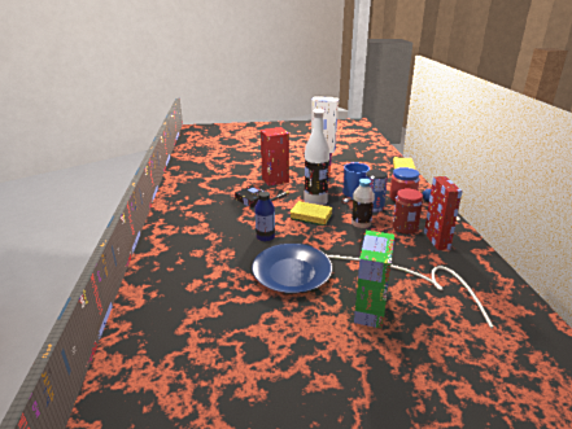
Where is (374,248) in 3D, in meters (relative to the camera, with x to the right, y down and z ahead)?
(0.176, 0.066, 0.818)

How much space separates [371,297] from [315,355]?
6.13 inches

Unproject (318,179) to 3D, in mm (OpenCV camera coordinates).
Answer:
(101, -109, 1261)

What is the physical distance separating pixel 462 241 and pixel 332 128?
0.557 metres

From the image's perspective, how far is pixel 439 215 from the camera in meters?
1.071

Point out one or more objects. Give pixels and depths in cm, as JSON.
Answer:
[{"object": "jar", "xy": [407, 211], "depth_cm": 112.2}, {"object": "box", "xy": [275, 156], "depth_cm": 139.1}, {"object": "mug", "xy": [353, 178], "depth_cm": 132.2}]

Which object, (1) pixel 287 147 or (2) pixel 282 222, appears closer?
(2) pixel 282 222

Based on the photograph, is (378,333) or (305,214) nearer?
(378,333)

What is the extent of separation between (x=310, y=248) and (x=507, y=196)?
0.785m

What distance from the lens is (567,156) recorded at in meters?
1.120

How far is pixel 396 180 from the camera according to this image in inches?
50.84

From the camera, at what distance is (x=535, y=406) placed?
705 millimetres

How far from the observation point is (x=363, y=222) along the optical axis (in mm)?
1185

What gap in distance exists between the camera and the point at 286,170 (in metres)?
1.434

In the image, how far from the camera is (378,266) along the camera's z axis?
2.575 feet

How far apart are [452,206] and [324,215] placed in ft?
1.147

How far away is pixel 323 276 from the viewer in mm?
977
